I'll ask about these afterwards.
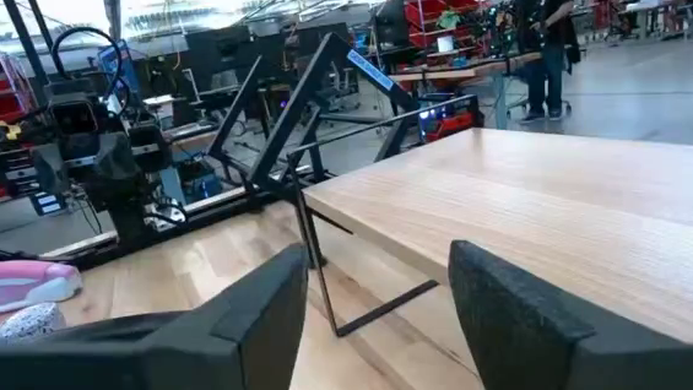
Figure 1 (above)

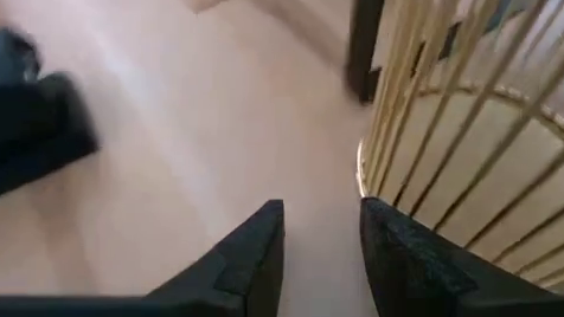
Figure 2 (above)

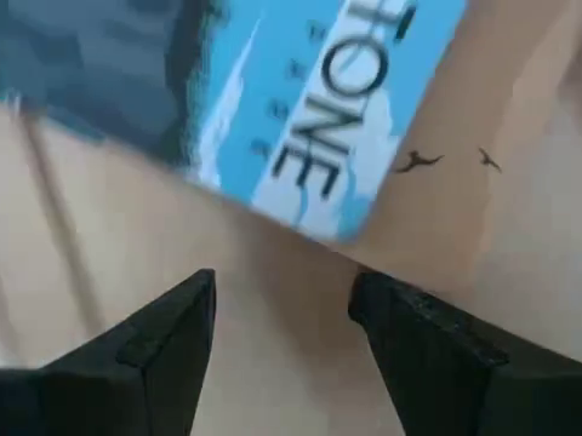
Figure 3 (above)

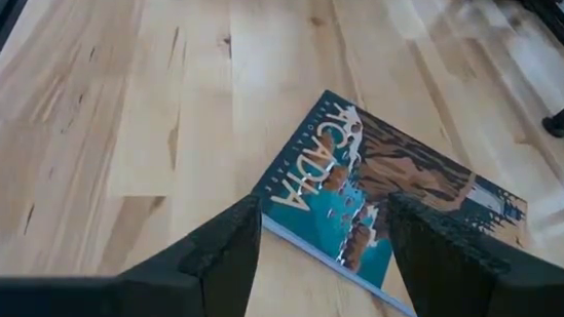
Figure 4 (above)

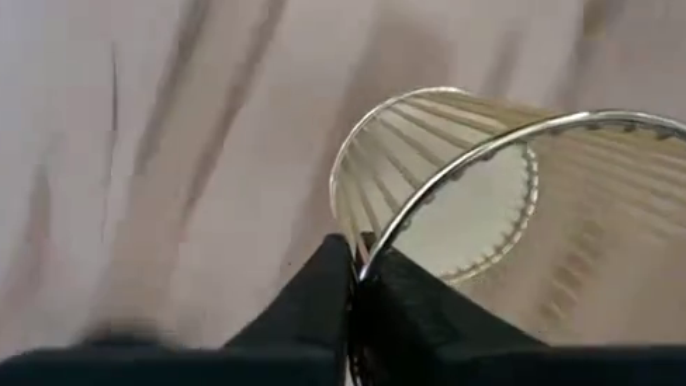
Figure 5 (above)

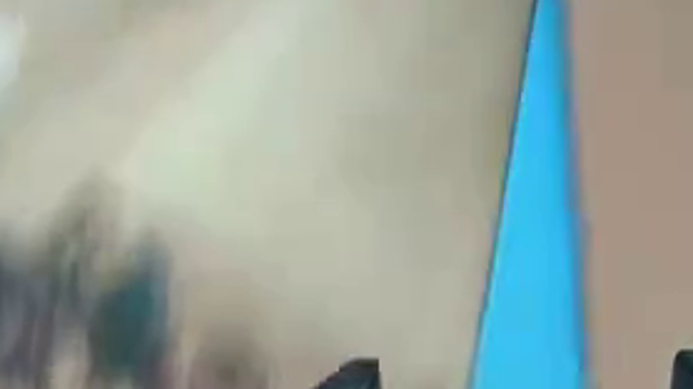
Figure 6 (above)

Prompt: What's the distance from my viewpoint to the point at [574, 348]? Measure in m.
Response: 0.22m

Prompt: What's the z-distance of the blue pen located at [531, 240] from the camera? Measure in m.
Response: 0.23m

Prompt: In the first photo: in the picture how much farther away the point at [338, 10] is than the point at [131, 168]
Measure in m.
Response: 2.77m

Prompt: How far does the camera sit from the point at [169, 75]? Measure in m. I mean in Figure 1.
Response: 3.00m

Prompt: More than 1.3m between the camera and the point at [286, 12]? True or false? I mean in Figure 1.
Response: true

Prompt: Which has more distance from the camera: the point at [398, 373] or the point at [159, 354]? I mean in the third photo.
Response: the point at [398, 373]

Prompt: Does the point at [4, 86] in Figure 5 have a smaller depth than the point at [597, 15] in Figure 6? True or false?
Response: true

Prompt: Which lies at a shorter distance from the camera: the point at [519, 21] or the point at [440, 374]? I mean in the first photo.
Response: the point at [440, 374]

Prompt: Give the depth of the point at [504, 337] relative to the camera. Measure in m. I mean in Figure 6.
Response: 0.22m

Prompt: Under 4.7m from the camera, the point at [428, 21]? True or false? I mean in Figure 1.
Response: true

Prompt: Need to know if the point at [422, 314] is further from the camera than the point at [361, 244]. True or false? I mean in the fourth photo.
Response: false

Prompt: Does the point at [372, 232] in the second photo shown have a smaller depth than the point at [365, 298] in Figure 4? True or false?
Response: true

